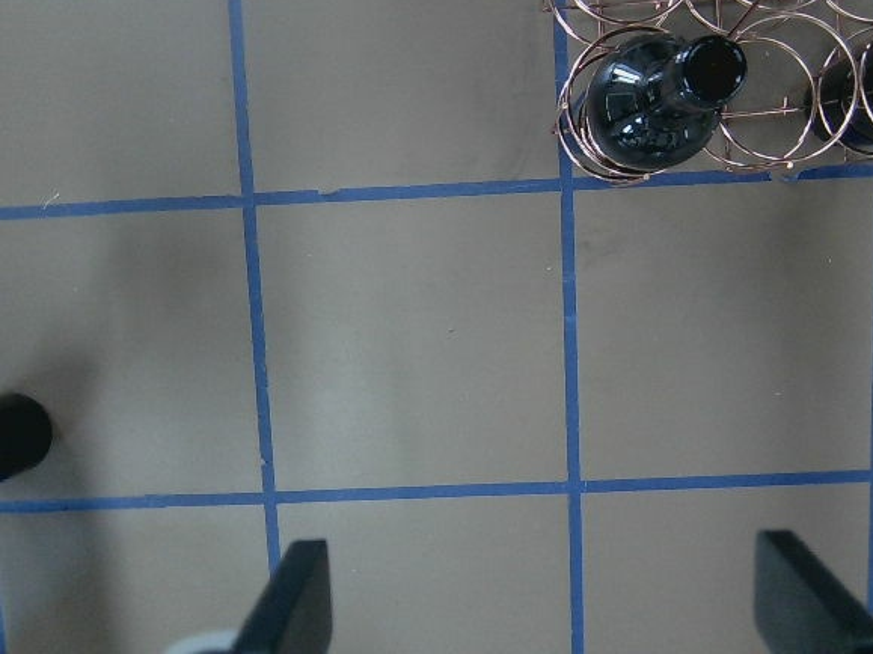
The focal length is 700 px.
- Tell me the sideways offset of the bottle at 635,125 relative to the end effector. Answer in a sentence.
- In the left-right direction, the bottle at 635,125 is displaced from the claw by 6.3 centimetres right.
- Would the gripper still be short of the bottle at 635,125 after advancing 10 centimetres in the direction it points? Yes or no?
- Yes.
